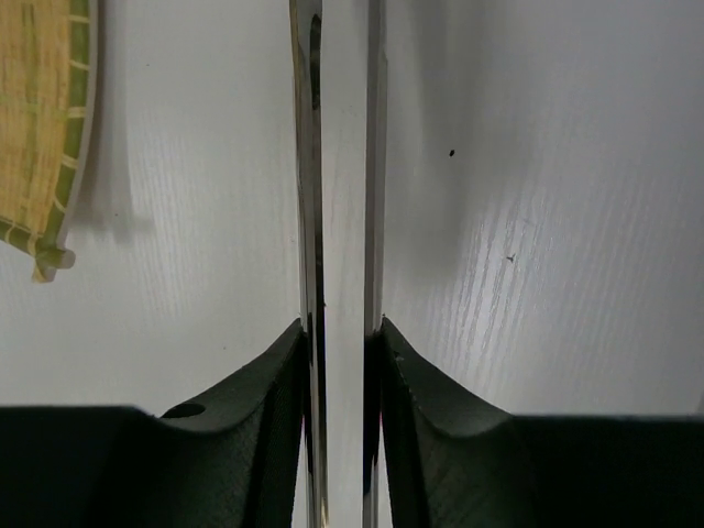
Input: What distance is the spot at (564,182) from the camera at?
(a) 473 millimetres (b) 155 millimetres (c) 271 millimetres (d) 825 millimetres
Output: b
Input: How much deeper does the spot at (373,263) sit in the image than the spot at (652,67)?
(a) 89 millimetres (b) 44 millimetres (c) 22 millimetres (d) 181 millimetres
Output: b
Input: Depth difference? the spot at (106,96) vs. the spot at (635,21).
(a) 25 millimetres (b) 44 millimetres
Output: b
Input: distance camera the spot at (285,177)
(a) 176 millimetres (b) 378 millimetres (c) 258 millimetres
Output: a
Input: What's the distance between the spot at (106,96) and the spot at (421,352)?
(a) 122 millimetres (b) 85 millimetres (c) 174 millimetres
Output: c
